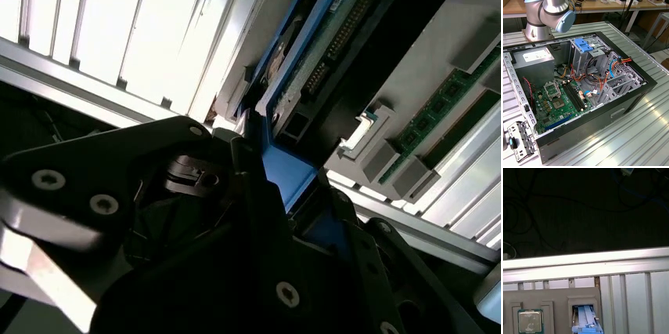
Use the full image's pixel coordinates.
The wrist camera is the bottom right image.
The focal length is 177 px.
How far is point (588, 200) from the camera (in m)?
1.10
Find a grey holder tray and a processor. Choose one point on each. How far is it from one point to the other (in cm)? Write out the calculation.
Grey holder tray: pixel (560, 295), depth ≈ 27.0 cm
Processor: pixel (530, 322), depth ≈ 25.8 cm
Offset across the image ≈ 5.8 cm
Depth offset = 27.0 − 25.8 = 1.2 cm
Total distance = √(offset across the image² + depth offset²) = √(5.8² + 1.2²) = 5.9 cm
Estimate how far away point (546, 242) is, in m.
1.11
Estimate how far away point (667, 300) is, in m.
0.28
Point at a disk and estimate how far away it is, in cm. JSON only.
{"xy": [585, 315], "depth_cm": 18.8}
